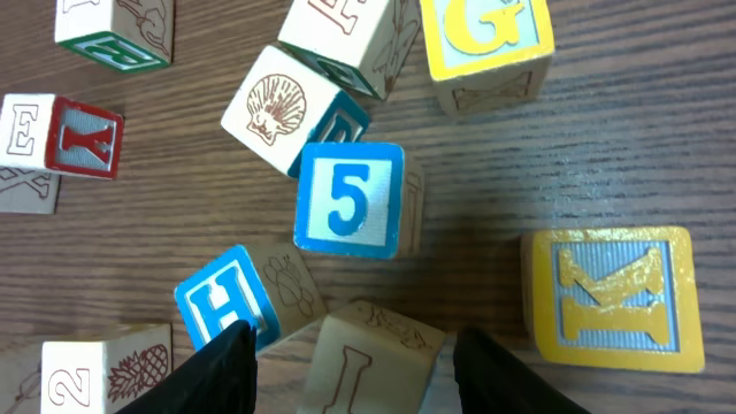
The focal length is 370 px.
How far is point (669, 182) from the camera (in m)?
0.10
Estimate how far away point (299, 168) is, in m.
0.11
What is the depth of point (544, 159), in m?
0.11
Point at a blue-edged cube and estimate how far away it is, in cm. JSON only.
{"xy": [361, 183], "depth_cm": 9.8}
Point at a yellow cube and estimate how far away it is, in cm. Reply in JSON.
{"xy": [612, 315], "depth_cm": 7.8}
